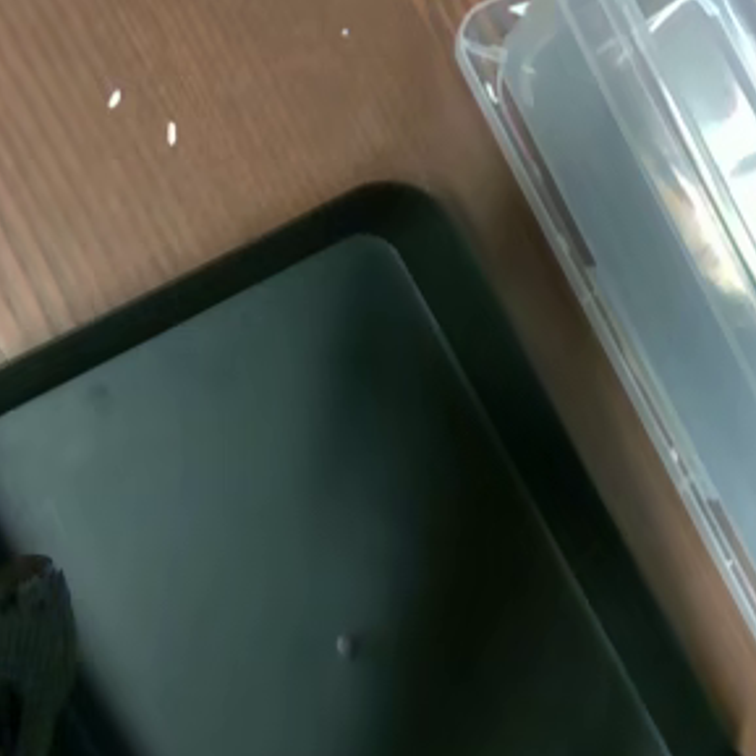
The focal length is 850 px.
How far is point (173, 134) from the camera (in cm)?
29.7
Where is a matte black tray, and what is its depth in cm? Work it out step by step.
Position in the image: (275, 453)
Endpoints: (68, 720), (573, 455)
Size in the image = sqrt((573 - 68)^2 + (720 - 455)^2) = 570 px
Real size ≈ 18.9 cm
Depth = focal length * real size / size in the image = 850 * 18.9 / 570 = 28.2 cm
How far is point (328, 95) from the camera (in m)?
0.316
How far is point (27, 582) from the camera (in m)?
0.088
